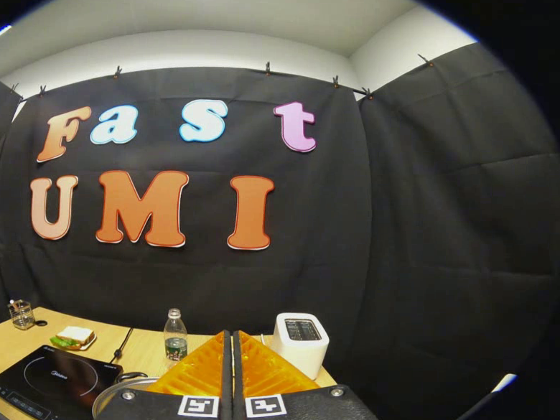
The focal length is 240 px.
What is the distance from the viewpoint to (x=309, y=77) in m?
1.052

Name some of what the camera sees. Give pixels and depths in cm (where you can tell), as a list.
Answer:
- white toaster (301,338): 45.4 cm
- small glass jar (21,315)
- plate (88,344): 38.2 cm
- cooktop (54,385)
- water bottle (174,336)

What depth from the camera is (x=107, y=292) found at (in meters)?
0.633

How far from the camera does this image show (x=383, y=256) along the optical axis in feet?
2.993

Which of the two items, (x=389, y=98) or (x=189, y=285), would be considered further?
(x=389, y=98)

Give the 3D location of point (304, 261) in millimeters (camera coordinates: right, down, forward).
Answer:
(101, 229, 895)

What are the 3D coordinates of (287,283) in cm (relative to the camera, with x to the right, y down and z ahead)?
(3.8, 32.1, 86.0)

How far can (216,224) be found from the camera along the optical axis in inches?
31.84

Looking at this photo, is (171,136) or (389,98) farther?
(389,98)

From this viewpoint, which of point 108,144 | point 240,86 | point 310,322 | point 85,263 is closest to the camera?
point 310,322

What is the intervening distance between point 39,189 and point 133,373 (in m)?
0.950

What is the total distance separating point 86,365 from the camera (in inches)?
10.43

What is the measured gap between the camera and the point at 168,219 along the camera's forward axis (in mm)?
742

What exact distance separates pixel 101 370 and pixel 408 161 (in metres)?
1.313

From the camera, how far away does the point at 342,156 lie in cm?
100.9

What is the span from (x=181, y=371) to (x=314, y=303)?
35.39 inches

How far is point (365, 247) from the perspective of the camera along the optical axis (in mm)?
964

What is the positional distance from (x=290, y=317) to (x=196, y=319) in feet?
1.312
